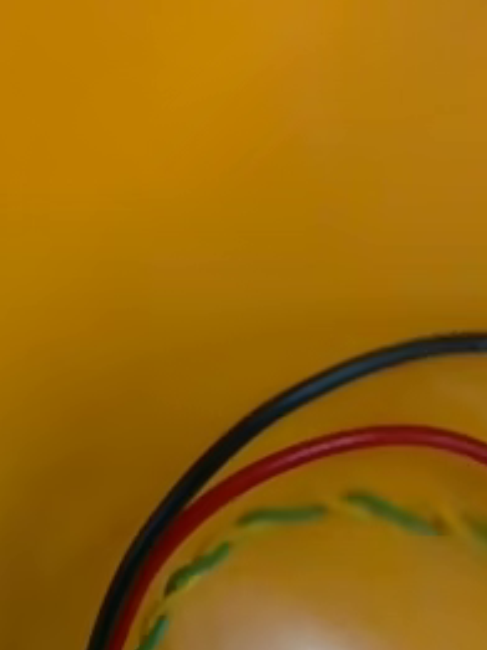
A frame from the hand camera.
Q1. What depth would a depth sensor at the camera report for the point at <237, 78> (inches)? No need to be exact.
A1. About 3 inches from the camera.

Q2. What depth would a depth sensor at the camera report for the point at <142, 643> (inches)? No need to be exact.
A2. About 4 inches from the camera.

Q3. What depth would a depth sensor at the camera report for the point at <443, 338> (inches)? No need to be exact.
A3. About 4 inches from the camera.

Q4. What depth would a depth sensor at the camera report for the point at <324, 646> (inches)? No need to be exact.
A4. About 4 inches from the camera.

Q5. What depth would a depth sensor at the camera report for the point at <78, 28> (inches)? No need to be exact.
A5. About 3 inches from the camera.

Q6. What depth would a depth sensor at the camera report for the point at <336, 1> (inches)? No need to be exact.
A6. About 3 inches from the camera.

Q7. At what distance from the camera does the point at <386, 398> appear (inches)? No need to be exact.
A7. Estimated at 4 inches.

